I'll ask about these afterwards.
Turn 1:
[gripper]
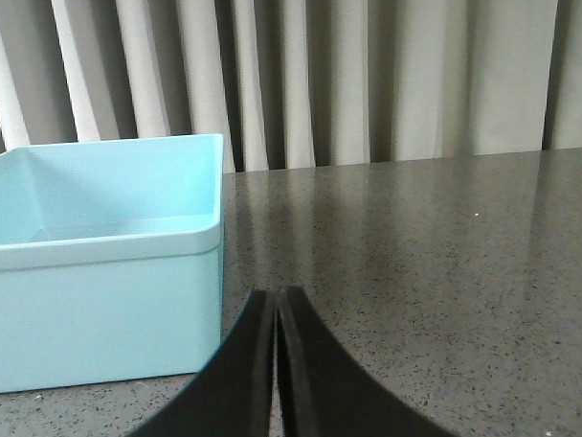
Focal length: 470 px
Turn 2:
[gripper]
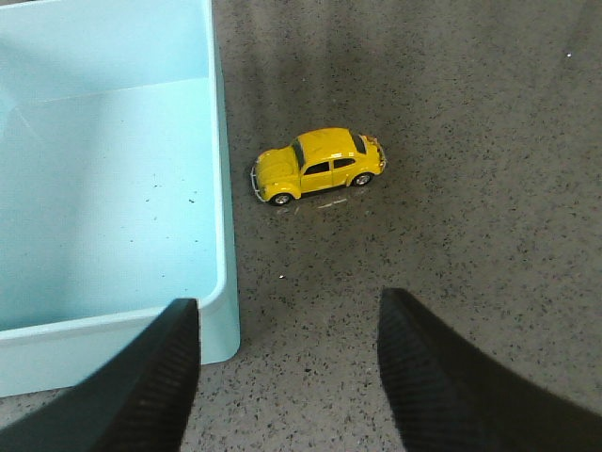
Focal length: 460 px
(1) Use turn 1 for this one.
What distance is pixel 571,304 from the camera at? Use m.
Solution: 0.368
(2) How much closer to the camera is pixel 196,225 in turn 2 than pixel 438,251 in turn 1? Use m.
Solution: 0.089
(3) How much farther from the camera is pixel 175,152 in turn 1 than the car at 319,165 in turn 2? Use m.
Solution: 0.193
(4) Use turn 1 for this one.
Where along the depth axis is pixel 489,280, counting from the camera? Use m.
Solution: 0.406
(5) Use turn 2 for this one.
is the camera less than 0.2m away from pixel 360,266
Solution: no
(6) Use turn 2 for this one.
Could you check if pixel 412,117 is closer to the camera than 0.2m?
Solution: no
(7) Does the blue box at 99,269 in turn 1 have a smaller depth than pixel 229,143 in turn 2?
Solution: yes
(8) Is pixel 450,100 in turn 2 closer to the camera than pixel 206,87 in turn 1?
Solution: yes
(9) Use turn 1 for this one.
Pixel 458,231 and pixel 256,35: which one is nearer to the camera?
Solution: pixel 458,231
